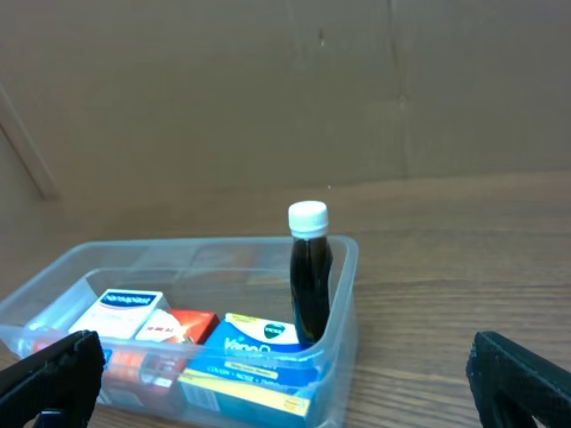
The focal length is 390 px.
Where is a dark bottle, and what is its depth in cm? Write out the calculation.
Pixel: (308, 213)
Opposite edges: (290, 273), (328, 273)
Apparent size = 328 - 290 = 38 px
Real size ≈ 2.9 cm
Depth = focal length · real size / apparent size = 390 · 2.9 / 38 = 29.8 cm
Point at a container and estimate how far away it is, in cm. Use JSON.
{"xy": [220, 275], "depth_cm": 39.0}
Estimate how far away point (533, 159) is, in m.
0.54
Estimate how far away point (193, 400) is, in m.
0.30
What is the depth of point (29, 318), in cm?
37.0
